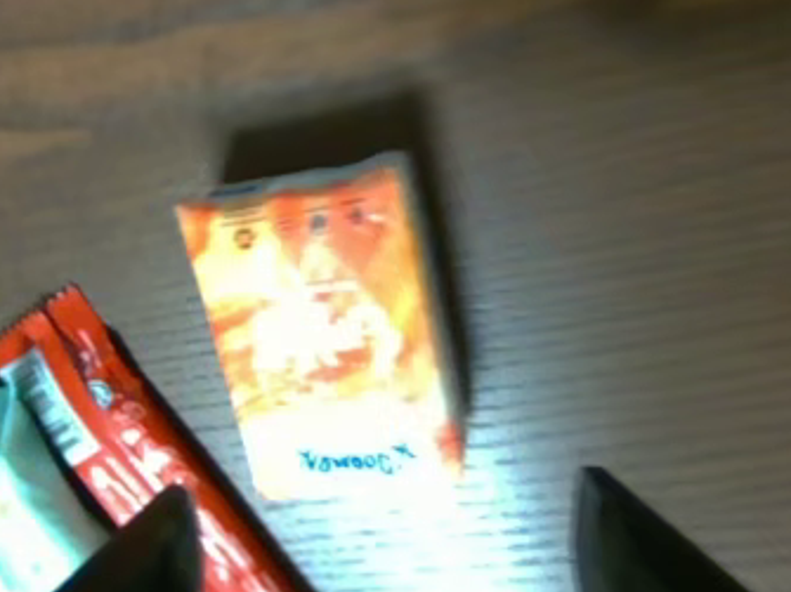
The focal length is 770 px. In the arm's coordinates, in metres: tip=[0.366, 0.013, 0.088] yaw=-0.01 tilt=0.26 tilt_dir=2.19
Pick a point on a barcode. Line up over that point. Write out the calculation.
Barcode: pixel (27, 373)
Going straight down, the gripper lands at: (419, 357)
Offset right in the image ≈ -0.108 m
Offset up in the image ≈ -0.020 m
Image right, in the arm's axes = (cos(yaw), sin(yaw)) = (cos(-0.01), sin(-0.01)) = (1.000, -0.010)
Image up, in the arm's axes = (-sin(yaw), cos(yaw)) = (0.010, 1.000)
Move = offset right · image right + offset up · image up = -0.108 · (1.000, -0.010) + (-0.020) · (0.010, 1.000) = (-0.108, -0.019) m
New position = tip + move = (0.366, 0.013) + (-0.108, -0.019) = (0.258, -0.006) m
Length of the move = √((-0.108)² + (-0.019)²) = 0.110 m
Lined up before the move (within 0.02 m)? 0.110 ≥ 0.02, so no
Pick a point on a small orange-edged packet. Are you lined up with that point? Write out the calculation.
Small orange-edged packet: pixel (305, 241)
Going straight down, the gripper lands at: (419, 357)
Offset right in the image ≈ -0.023 m
Offset up in the image ≈ 0.024 m
Image right, in the arm's axes = (cos(yaw), sin(yaw)) = (cos(-0.01), sin(-0.01)) = (1.000, -0.010)
Image up, in the arm's axes = (-sin(yaw), cos(yaw)) = (0.010, 1.000)
Move = offset right · image right + offset up · image up = -0.023 · (1.000, -0.010) + 0.024 · (0.010, 1.000) = (-0.023, 0.024) m
New position = tip + move = (0.366, 0.013) + (-0.023, 0.024) = (0.343, 0.037) m
Length of the move = √((-0.023)² + 0.024²) = 0.033 m
Lined up (within 0.02 m)? 0.033 ≥ 0.02, so no
